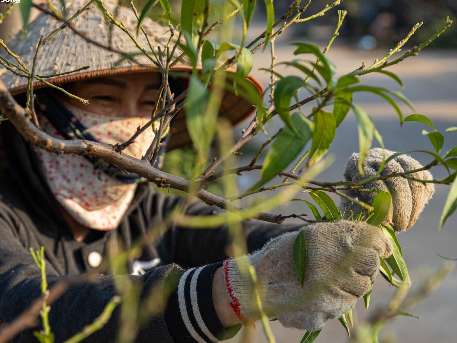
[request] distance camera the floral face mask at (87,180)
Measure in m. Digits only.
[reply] 1.211
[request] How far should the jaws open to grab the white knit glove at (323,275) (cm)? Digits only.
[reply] 9.3
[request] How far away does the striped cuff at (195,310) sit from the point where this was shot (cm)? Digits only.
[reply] 90.8
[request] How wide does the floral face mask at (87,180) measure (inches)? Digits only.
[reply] 5.7
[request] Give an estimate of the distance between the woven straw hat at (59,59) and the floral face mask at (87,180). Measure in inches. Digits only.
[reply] 6.4
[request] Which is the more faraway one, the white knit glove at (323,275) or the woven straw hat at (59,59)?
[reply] woven straw hat
